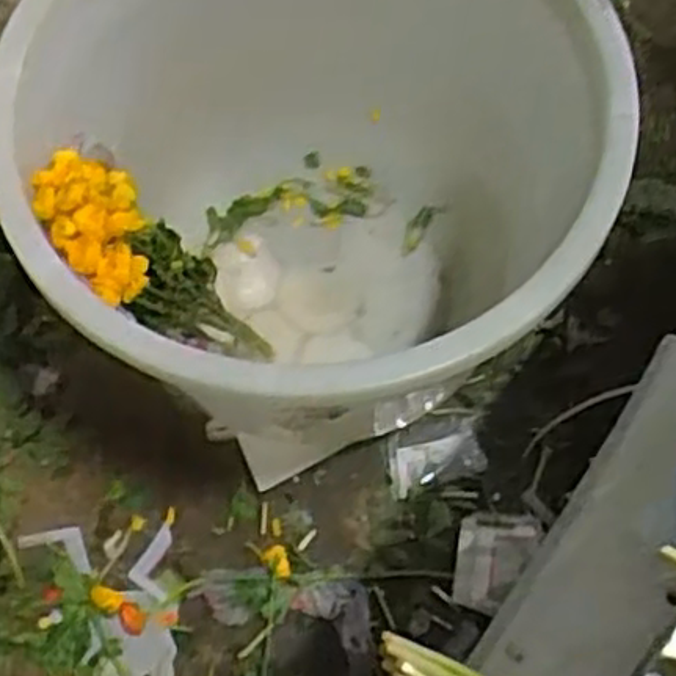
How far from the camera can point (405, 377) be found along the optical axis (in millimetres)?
849

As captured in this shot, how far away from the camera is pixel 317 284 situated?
1369 millimetres

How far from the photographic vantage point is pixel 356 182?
1.422 m

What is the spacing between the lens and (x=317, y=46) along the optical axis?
4.151 ft

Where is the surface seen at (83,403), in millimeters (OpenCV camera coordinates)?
(-315, 82, 1285)

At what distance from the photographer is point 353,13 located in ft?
4.032

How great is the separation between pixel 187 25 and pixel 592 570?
74.1cm

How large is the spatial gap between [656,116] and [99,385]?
850mm

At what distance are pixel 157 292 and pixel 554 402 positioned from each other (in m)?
0.543

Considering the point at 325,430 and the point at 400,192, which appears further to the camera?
the point at 400,192

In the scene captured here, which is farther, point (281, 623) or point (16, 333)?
point (16, 333)

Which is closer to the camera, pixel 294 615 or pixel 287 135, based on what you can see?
pixel 294 615

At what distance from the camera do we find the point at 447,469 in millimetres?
1261

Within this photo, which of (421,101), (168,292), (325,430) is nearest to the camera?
(168,292)

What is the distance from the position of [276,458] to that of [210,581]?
163 millimetres

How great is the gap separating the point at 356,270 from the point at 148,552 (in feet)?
1.475

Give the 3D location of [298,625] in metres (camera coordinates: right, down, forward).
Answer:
(-0.045, 0.331, 1.196)

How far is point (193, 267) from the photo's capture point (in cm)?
105.1

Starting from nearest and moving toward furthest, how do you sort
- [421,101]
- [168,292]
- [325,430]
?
[168,292], [325,430], [421,101]

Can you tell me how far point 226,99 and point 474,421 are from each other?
0.504 m

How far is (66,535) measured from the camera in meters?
1.241

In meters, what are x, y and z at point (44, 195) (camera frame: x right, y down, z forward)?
(-0.265, -0.129, 0.941)

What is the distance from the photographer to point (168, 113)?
1293 millimetres
